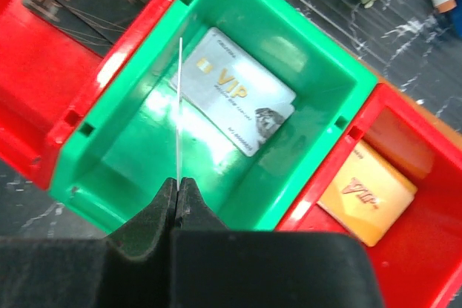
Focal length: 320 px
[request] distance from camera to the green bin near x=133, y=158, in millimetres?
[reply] 250 mm.
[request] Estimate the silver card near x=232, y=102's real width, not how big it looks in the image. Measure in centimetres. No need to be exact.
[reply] 6 cm.
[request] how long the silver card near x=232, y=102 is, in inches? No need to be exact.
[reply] 4 in.
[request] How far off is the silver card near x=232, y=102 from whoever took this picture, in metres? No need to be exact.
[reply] 0.25 m.
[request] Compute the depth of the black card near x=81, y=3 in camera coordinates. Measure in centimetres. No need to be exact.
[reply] 23 cm.
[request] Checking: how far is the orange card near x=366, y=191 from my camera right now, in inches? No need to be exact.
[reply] 10 in.
